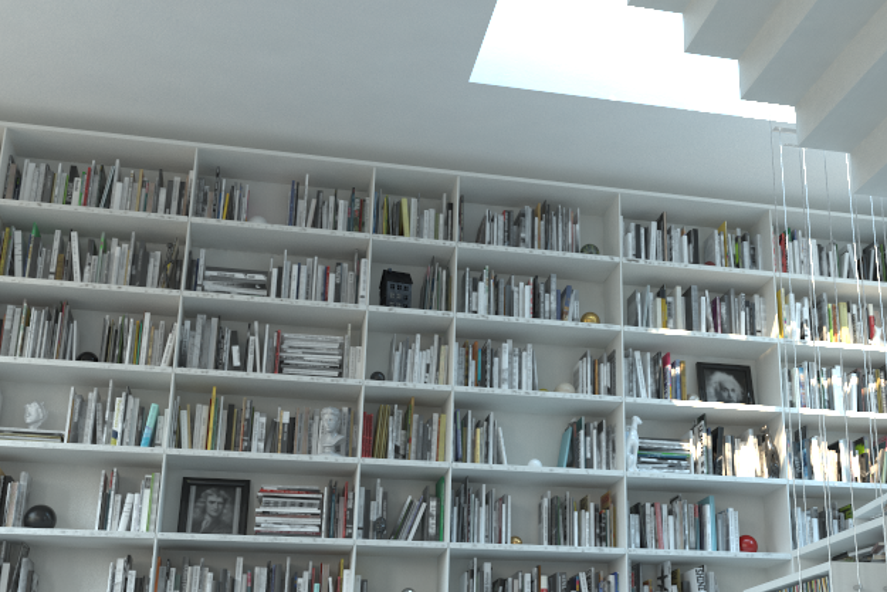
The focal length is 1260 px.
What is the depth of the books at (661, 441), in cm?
633.8
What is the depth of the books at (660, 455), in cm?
631.2
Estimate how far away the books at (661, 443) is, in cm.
633.4
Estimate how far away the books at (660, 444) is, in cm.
633.0
